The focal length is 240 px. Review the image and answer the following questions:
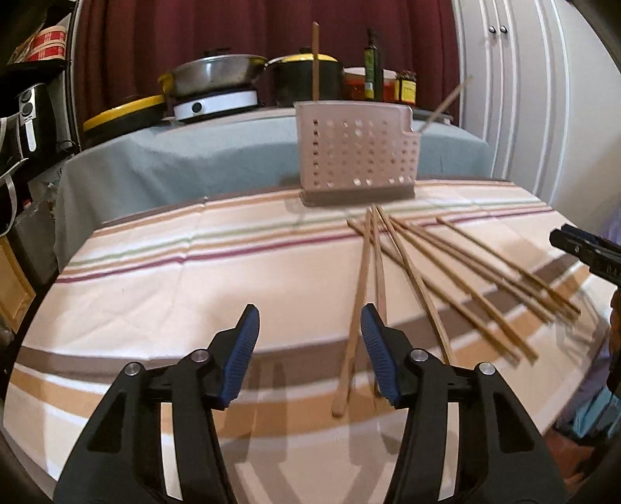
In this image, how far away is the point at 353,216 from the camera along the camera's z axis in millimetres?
309

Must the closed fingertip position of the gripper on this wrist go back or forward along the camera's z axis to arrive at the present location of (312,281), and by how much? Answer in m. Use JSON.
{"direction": "forward", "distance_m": 0.083}

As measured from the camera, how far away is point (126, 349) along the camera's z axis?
143 millimetres

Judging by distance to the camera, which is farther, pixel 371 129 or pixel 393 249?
pixel 371 129

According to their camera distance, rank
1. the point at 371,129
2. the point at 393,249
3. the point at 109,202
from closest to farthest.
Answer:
1. the point at 393,249
2. the point at 371,129
3. the point at 109,202

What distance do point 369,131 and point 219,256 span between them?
0.247 metres

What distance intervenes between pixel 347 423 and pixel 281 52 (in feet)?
3.747

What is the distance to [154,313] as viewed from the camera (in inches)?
7.06

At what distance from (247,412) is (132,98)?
3.020 ft

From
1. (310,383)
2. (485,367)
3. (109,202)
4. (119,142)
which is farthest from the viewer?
(109,202)

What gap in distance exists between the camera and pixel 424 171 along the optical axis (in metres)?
0.566

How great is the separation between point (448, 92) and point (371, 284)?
1074 mm

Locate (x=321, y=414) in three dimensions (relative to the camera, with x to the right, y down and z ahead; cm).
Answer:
(0.6, 9.6, 11.7)

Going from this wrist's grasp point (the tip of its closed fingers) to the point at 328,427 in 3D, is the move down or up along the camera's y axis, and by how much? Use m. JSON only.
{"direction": "down", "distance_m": 0.066}

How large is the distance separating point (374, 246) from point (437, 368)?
19.1cm

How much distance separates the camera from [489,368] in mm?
62

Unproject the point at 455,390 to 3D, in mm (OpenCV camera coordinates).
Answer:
(50, 48, 61)

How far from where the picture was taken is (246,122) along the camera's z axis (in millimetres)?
498

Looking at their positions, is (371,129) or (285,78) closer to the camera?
(371,129)

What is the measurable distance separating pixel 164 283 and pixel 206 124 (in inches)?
17.64

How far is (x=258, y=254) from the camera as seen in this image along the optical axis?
25.0 cm

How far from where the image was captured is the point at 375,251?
0.243 m

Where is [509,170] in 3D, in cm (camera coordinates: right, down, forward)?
(83.8, -34.1, 71.1)

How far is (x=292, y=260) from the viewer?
9.41 inches

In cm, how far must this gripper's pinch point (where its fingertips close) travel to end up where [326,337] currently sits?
4.4

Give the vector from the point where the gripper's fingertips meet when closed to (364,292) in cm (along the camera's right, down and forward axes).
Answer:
(4.5, 0.0, 6.7)
